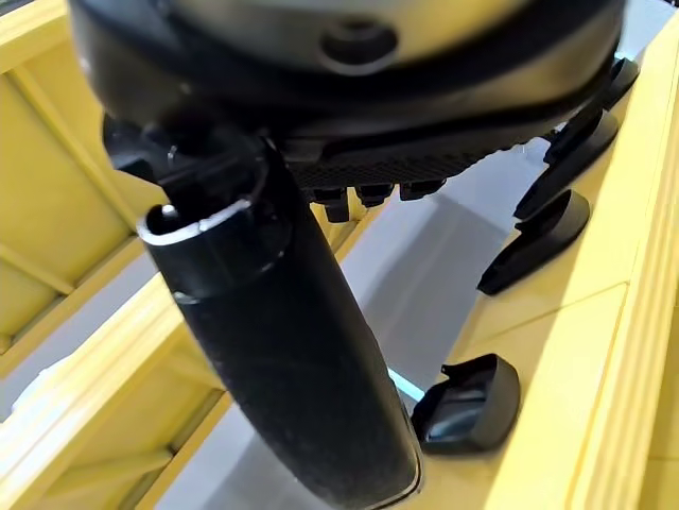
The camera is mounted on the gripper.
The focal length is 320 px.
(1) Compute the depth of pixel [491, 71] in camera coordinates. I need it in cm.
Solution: 4.9 centimetres
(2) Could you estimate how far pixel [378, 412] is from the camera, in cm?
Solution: 7.7 centimetres
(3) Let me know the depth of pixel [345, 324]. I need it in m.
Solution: 0.068 metres
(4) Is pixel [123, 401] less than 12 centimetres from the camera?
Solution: no
